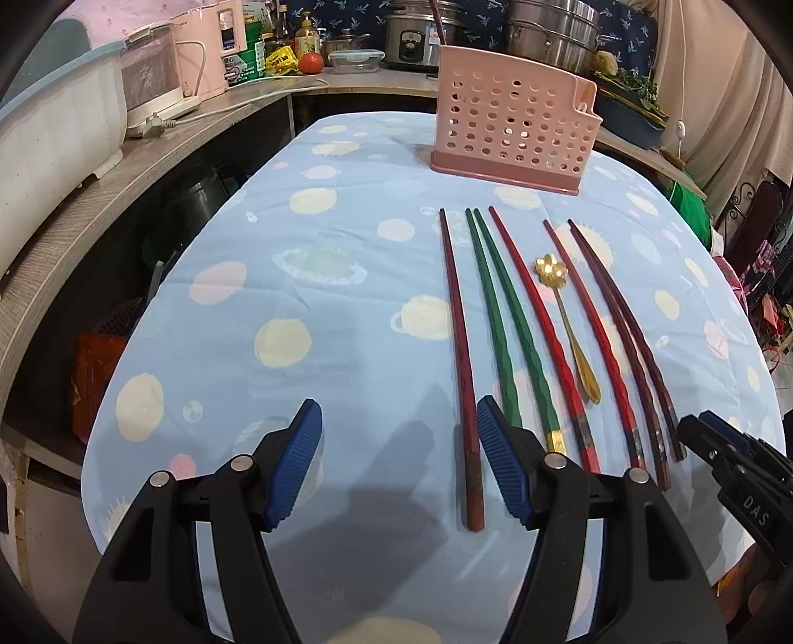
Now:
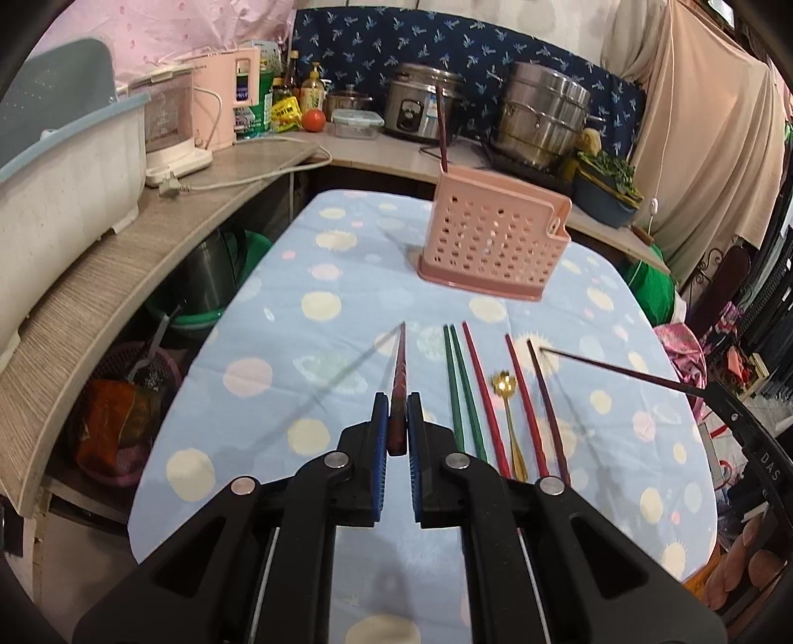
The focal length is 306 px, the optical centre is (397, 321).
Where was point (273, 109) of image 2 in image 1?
[268, 60]
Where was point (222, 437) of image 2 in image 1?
[179, 356]
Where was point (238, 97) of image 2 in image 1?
[226, 47]
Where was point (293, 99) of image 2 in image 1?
[287, 48]
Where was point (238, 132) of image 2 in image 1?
[230, 79]
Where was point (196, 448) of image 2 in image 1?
[149, 373]
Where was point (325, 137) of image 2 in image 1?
[324, 75]
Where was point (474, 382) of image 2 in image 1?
[512, 269]
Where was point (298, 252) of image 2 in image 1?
[291, 162]
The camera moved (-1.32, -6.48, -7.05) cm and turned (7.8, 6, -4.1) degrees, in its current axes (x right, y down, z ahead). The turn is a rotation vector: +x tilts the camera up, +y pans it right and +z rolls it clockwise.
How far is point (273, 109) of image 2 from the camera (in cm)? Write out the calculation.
In image 1: (268, 60)
Lens distortion: too large to triangulate
Estimated depth ≈ 75.9 cm
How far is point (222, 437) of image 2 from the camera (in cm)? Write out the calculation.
In image 1: (179, 356)
Lens distortion: too large to triangulate
Estimated depth ≈ 21.1 cm
